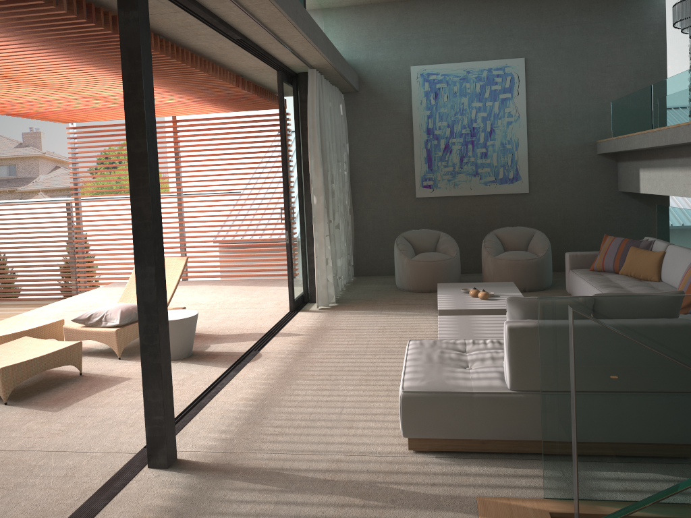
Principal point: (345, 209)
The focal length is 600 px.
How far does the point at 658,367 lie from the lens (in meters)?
2.75

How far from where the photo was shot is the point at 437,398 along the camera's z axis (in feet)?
10.9

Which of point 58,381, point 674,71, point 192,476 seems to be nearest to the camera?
point 192,476

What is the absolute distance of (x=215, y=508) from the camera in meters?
2.92

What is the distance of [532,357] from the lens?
3.23 metres

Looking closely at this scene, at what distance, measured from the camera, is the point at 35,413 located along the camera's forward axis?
4.36 metres

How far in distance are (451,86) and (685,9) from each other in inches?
130

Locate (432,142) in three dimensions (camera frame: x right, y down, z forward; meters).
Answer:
(1.35, -1.04, 9.31)

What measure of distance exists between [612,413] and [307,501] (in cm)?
153

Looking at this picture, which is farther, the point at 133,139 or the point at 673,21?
the point at 673,21

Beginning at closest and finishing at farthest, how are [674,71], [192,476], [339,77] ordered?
[192,476] < [339,77] < [674,71]

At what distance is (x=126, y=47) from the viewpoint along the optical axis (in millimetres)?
3248

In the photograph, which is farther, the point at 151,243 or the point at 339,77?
the point at 339,77

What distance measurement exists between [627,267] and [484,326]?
7.12 ft

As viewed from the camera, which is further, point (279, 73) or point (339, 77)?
point (339, 77)

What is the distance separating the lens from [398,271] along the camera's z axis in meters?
8.26

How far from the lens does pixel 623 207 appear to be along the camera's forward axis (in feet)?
29.4

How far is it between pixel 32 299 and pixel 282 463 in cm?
893

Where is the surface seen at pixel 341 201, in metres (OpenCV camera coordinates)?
(-0.06, -0.11, 8.65)

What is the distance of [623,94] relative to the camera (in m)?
8.88

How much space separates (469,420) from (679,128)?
4.21m

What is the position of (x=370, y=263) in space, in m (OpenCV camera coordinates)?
(0.41, 0.88, 9.60)

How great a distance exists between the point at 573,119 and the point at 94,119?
765 cm
